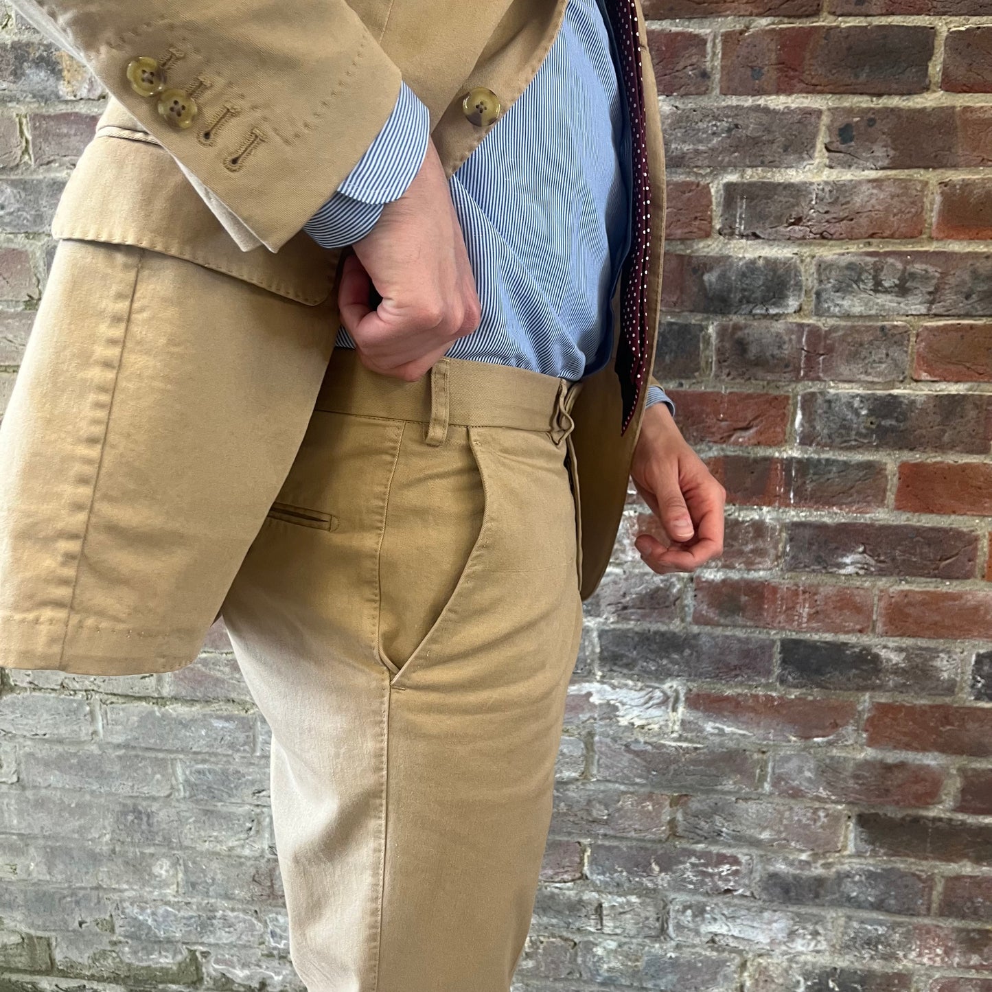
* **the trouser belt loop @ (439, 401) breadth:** 1.2 centimeters
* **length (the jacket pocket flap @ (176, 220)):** 17.0 centimeters
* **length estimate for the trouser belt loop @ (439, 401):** 6.0 centimeters
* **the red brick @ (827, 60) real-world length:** 20.1 centimeters
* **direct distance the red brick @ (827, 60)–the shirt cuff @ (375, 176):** 64.1 centimeters
